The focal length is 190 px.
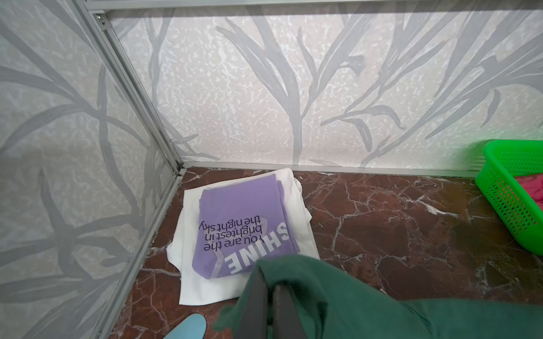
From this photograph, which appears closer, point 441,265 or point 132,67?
point 441,265

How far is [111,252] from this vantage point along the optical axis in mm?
426

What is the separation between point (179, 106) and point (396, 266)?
607mm

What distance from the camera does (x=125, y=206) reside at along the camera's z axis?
459 mm

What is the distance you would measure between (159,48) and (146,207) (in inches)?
14.89

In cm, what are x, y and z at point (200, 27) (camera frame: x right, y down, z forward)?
(-13.4, -25.3, 36.3)

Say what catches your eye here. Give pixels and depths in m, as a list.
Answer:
- lilac tee [240, 205]: 0.444 m
- white tee [199, 282]: 0.361 m

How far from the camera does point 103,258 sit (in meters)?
0.408

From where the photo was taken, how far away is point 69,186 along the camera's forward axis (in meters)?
0.341

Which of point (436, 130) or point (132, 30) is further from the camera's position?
point (436, 130)

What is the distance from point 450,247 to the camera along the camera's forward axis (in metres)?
0.410

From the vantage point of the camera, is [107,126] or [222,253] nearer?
[222,253]

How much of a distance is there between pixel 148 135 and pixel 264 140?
319mm

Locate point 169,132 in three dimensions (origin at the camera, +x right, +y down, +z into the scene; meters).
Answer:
(-0.294, -0.099, 0.555)

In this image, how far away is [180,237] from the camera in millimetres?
416

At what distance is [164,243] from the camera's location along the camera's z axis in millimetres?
443

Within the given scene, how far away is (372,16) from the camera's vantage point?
334 mm

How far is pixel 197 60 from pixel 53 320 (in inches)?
20.22
